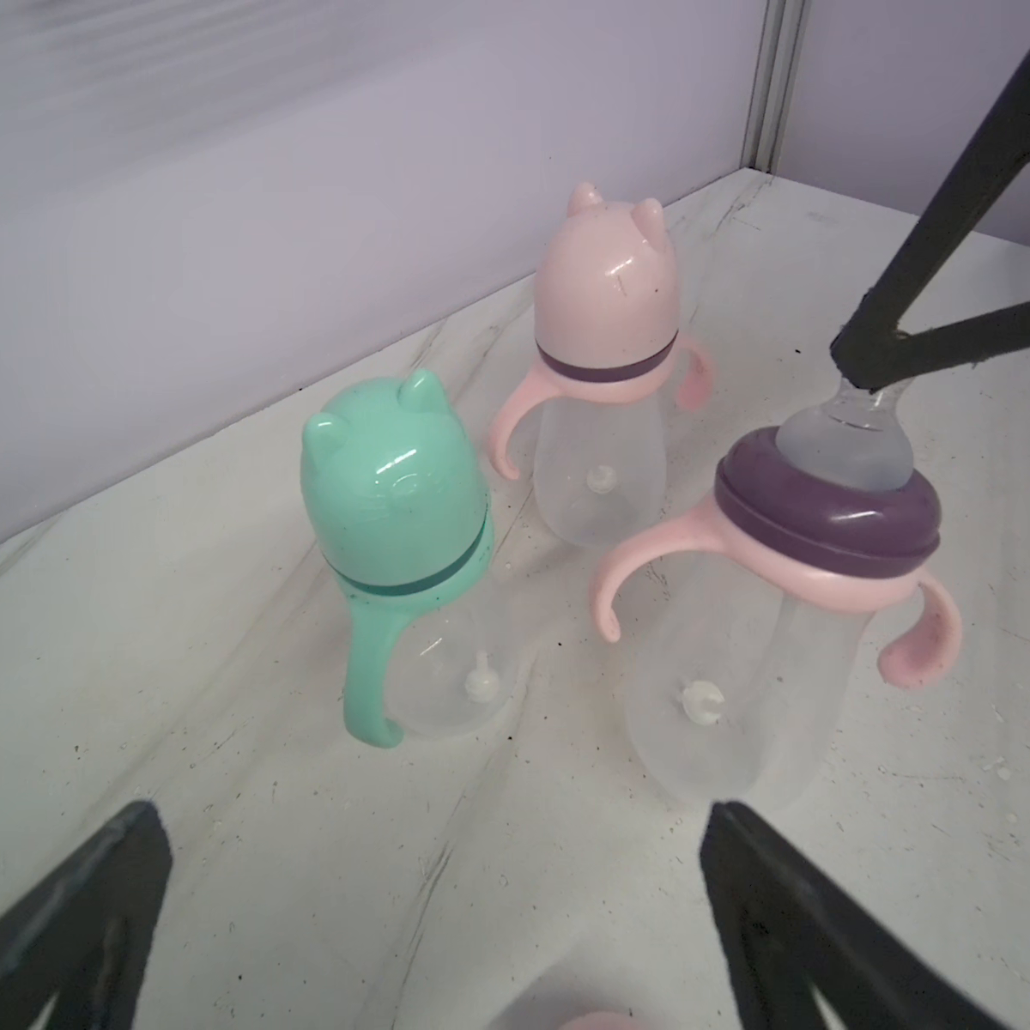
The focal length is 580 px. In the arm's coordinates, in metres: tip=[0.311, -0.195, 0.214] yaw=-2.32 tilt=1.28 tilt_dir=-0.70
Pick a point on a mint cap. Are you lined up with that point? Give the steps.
Mint cap: at (390, 499)
Where the gripper would land, going straight down: (529, 1022)
Error right in the image: about -0.020 m
Error up in the image: about 0.104 m
Image right, in the arm's axes = (cos(yaw), sin(yaw)) = (cos(-2.32), sin(-2.32)) = (-0.681, -0.732)
Image up, in the arm's axes = (-sin(yaw), cos(yaw)) = (0.732, -0.681)
Move = error right * image right + error up * image up = -0.020 * (-0.681, -0.732) + 0.104 * (0.732, -0.681) = (0.090, -0.056) m
Target = tip + move = (0.311, -0.195) + (0.090, -0.056) = (0.401, -0.251) m
Distance to move = sqrt(0.090^2 + (-0.056)^2) = 0.106 m
Lined up (within 0.02 m)? 0.106 >= 0.02, so no
